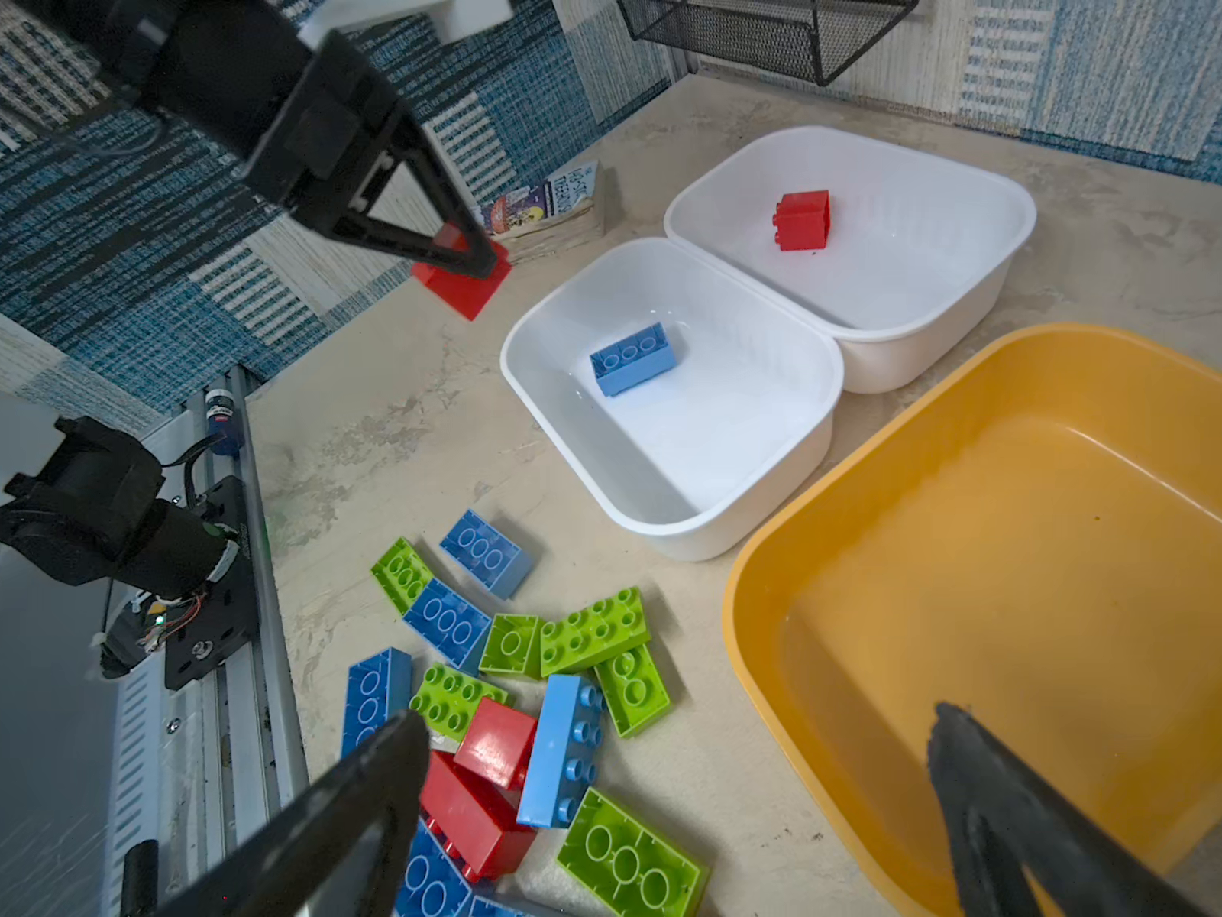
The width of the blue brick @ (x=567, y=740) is 3.1cm.
